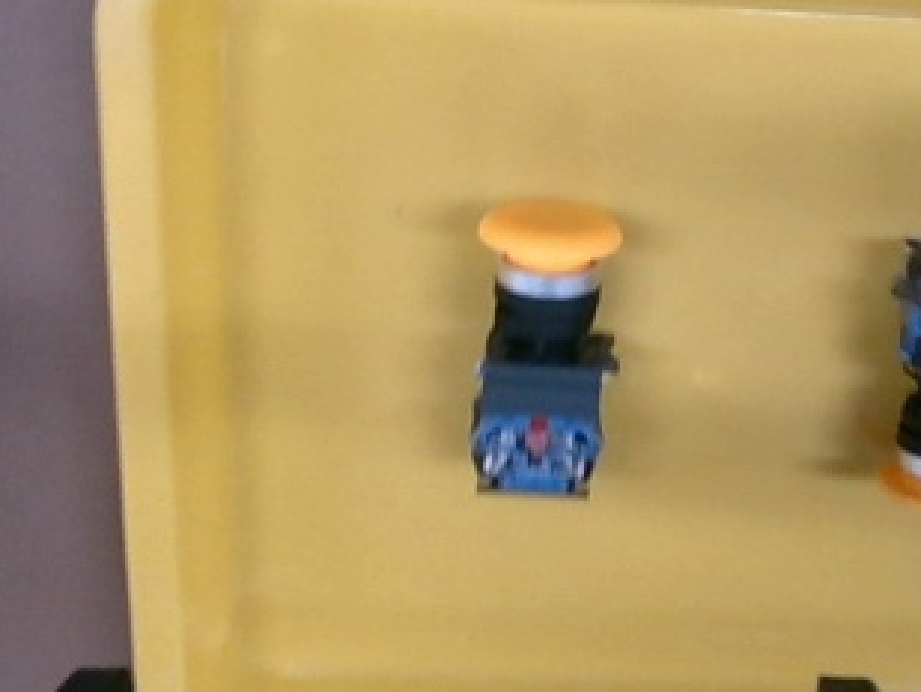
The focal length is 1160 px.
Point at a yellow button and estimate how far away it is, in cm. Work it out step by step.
Pixel: (543, 234)
Opposite edges: (481, 237), (621, 237)
Apparent span = 621 - 481 = 140 px
Real span ≈ 3.8 cm
Distance = focal length * real span / apparent span = 1160 * 3.8 / 140 = 31.5 cm
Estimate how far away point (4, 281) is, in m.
0.334
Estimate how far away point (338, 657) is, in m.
0.371
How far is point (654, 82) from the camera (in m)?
0.324
